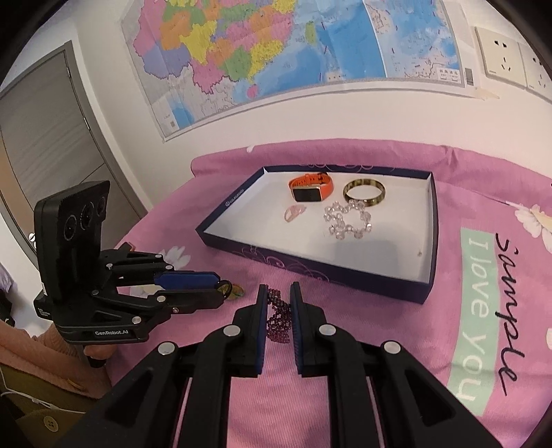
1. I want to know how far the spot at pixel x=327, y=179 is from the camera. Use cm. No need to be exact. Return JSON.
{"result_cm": 32}
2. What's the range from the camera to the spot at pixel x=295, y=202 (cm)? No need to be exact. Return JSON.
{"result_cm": 31}
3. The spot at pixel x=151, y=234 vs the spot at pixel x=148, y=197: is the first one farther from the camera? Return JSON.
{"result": false}
